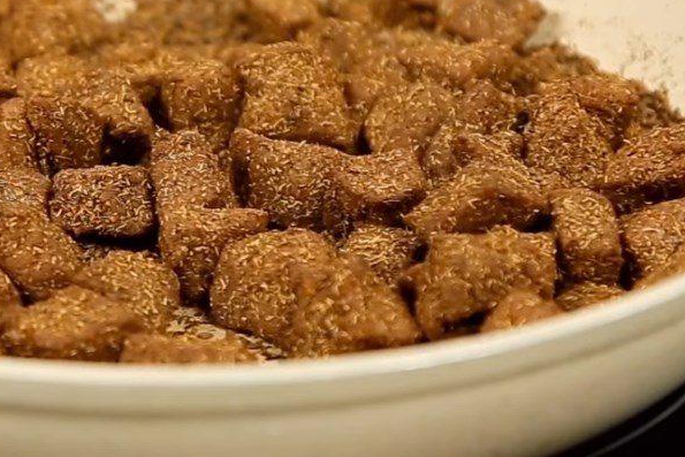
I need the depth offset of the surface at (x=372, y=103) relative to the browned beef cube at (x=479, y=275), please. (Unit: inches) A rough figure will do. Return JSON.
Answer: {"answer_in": 4}
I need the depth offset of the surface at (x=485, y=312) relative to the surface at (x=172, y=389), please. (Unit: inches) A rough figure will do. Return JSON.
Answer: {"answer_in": 3}
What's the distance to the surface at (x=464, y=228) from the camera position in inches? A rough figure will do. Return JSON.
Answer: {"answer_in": 19}
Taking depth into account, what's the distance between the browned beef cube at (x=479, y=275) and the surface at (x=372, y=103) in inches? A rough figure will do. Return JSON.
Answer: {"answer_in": 4}
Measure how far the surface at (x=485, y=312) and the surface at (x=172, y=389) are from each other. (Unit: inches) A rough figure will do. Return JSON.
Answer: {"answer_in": 4}
